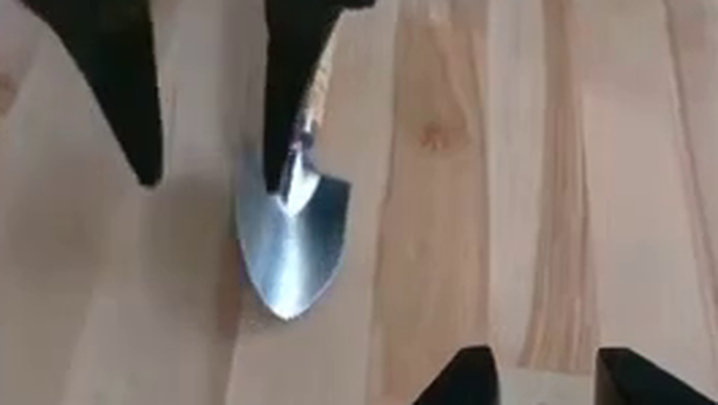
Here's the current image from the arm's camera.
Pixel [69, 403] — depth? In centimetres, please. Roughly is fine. Approximately 27 cm.
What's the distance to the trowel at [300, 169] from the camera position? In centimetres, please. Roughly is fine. Its depth is about 30 cm.
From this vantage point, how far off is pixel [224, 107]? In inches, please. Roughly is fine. It's roughly 14 in from the lens.
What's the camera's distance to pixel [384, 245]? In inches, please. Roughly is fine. 13 in or so.
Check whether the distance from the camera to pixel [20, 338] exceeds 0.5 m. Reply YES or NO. NO
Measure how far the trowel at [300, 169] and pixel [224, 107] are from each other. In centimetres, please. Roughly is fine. 7 cm
